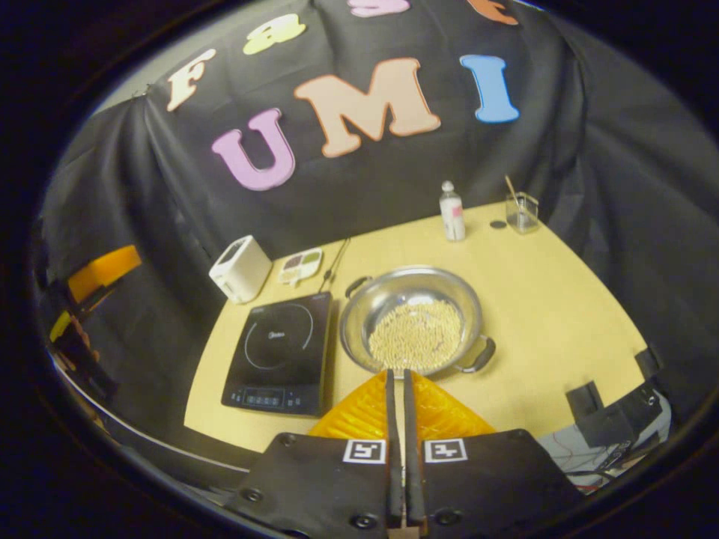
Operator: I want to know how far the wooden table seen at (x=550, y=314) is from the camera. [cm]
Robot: 36.5
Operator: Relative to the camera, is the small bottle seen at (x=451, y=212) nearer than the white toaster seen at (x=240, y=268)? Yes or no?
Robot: Yes.
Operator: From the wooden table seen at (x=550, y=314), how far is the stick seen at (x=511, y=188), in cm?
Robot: 51.4
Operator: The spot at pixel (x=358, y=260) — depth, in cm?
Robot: 75.7
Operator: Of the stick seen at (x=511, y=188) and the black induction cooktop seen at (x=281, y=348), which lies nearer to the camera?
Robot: black induction cooktop
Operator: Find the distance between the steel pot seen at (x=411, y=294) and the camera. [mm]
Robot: 525
